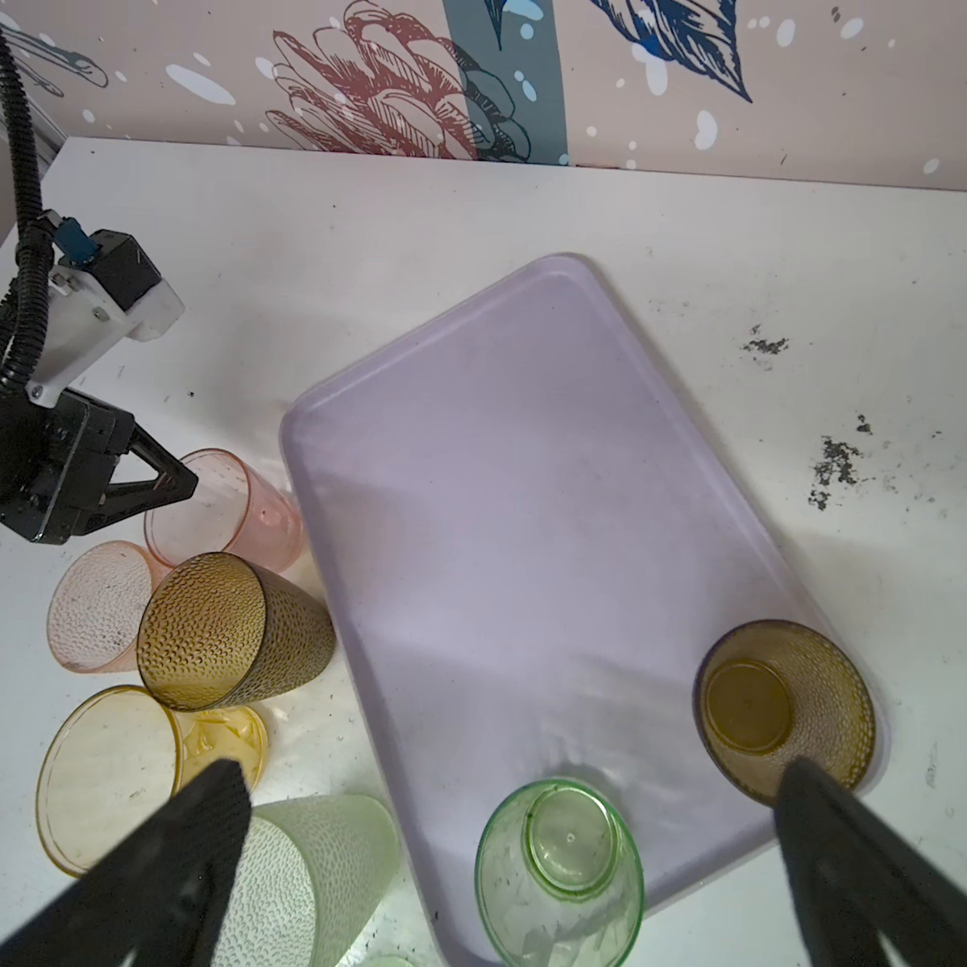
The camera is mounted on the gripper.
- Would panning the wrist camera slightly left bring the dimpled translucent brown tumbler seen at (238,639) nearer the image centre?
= yes
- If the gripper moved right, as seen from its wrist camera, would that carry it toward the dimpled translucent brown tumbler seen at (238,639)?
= no
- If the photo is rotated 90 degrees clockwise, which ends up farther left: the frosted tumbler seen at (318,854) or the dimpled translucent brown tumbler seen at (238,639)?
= the frosted tumbler
